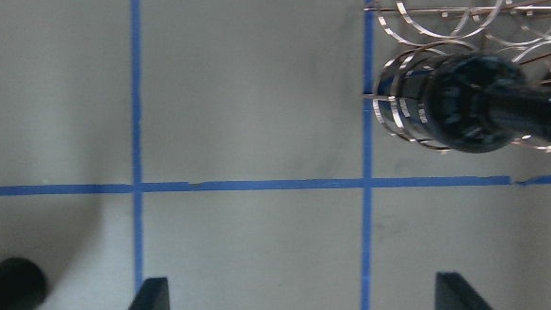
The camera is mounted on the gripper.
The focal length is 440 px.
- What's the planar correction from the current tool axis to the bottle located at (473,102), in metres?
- right: 0.119 metres, then up: 0.061 metres
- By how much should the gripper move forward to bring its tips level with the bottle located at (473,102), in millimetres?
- about 122 millimetres
